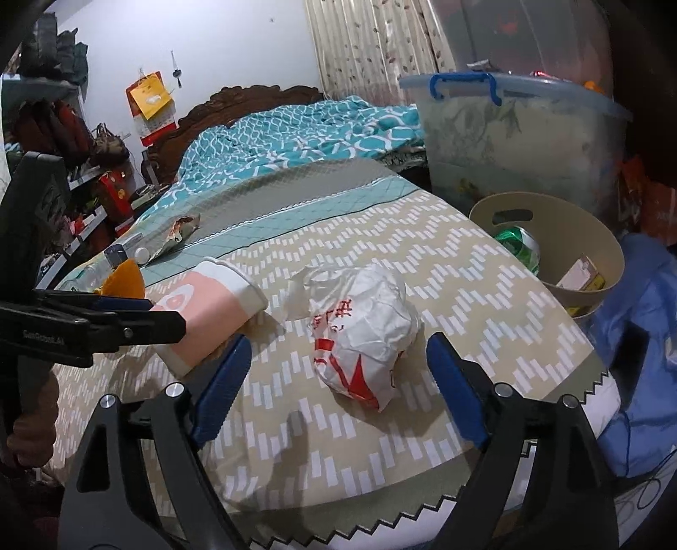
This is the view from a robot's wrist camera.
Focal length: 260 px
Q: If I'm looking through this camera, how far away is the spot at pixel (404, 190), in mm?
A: 336
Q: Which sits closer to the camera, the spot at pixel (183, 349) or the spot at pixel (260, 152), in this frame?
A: spot at pixel (183, 349)
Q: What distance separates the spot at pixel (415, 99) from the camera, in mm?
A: 478
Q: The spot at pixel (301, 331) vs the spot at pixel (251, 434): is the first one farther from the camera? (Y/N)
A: Y
